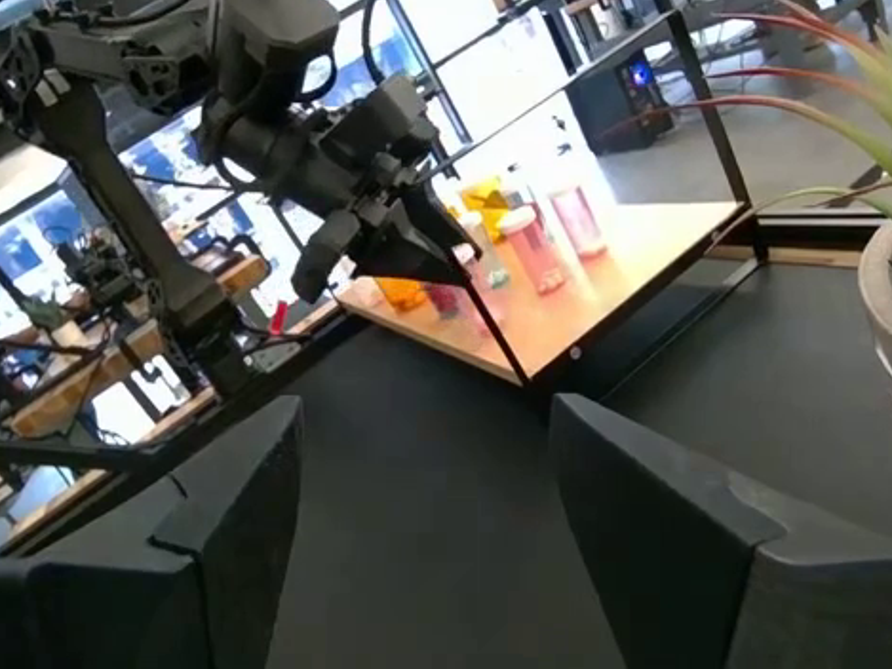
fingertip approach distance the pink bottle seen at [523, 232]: 0.415 m
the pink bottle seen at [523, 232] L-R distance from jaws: 0.107 m to the right
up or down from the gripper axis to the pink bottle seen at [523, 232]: down
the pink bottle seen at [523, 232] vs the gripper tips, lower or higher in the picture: higher
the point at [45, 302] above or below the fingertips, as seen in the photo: above
